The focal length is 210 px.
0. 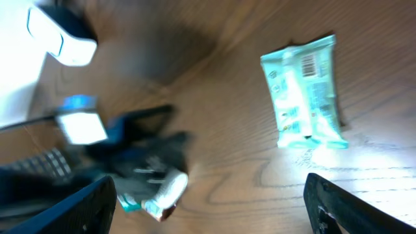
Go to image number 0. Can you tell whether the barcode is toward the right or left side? Right
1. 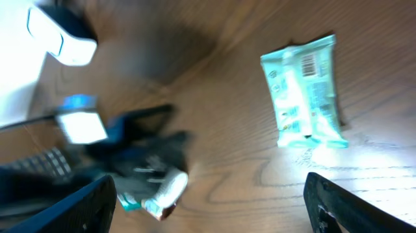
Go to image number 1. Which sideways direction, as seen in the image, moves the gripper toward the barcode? Right
